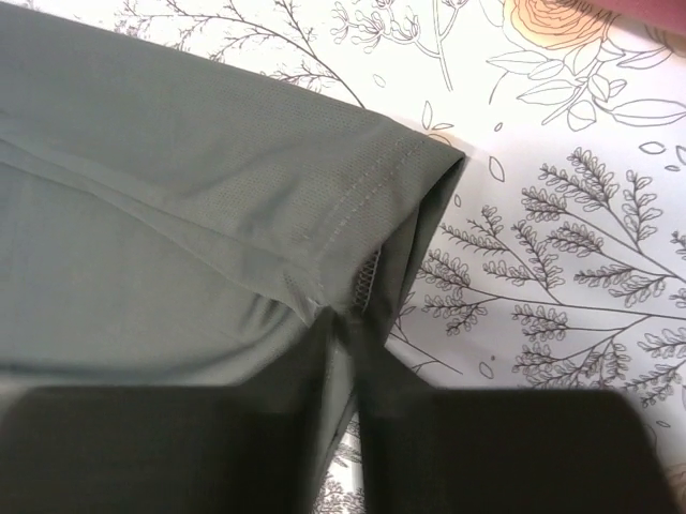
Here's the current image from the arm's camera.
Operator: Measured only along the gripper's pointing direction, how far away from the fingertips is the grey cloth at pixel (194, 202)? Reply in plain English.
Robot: About 5.9 cm along the axis.
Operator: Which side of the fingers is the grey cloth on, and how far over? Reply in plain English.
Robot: Should be 6.5 cm left.
